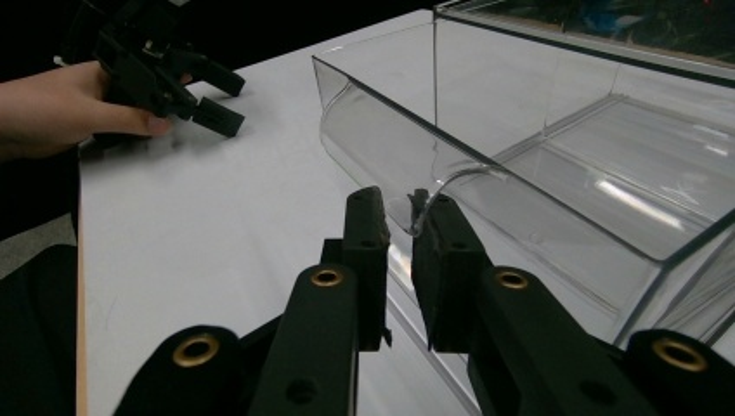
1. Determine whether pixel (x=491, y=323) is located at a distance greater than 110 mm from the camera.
Nope
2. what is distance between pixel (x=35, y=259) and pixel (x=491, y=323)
417 mm
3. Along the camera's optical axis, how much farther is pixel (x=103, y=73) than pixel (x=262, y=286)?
114 mm
